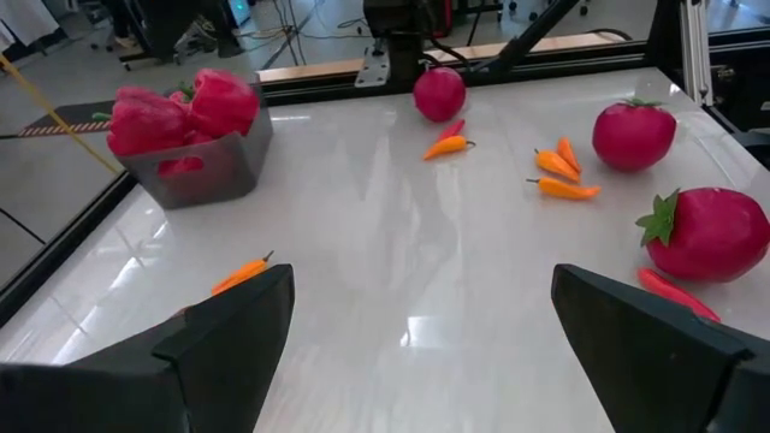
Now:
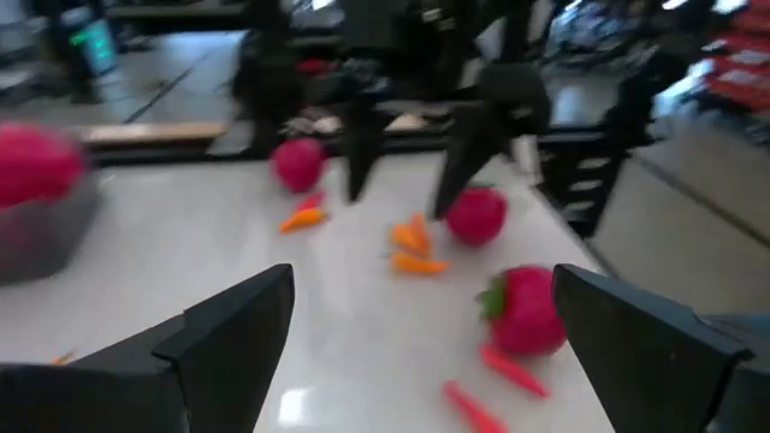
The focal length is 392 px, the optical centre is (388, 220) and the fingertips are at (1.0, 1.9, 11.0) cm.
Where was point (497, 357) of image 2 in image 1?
[661, 282]
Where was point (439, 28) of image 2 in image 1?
out of view
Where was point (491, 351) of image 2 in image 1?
[654, 276]
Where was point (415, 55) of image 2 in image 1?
out of view
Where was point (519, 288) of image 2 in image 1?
[694, 210]
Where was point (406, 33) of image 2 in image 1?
out of view
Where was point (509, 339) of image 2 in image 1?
[677, 265]
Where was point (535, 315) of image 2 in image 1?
[714, 238]
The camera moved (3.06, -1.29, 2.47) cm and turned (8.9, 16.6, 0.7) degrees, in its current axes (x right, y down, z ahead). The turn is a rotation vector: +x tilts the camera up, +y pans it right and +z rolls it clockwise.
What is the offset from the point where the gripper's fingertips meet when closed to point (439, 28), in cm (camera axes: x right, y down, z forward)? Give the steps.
Same point in image 1: out of view, so can't triangulate
Estimated depth ≈ 26.6 cm
Right of the camera ≈ 3.5 cm
Down from the camera ≈ -13.2 cm
From the fingertips = (right, down, depth) - fingertips = (3.5, -13.2, 26.6) - (1.0, 1.9, 11.0) = (2.5, -15.1, 15.6) cm
Would the fingertips close on that exact spot? no
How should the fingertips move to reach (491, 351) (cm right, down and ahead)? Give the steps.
Same point in image 1: (654, 276)
Lens distortion: small, but the point shifts too little to triangulate reliably
Estimated depth ≈ 30.5 cm
Right of the camera = (x - centre x) × depth / focal length = (491 - 388) × 30.5 / 392 = 8.0 cm
Down from the camera = (y - centre y) × depth / focal length = (351 - 220) × 30.5 / 392 = 10.2 cm
From the fingertips = (right, down, depth) - fingertips = (8.0, 10.2, 30.5) - (1.0, 1.9, 11.0) = (7.0, 8.3, 19.5) cm
Would the fingertips close on that exact spot? no
